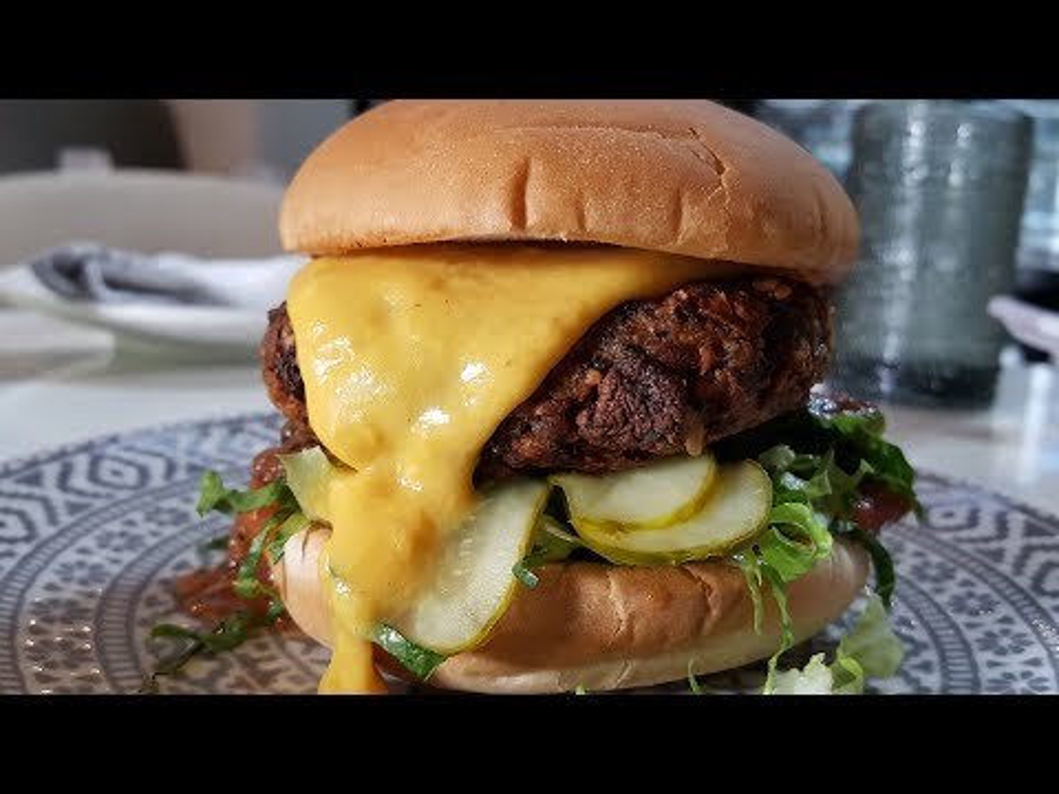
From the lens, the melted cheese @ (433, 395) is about 342 mm away.
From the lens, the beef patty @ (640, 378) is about 348 mm away.
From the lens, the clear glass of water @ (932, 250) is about 589 mm away.
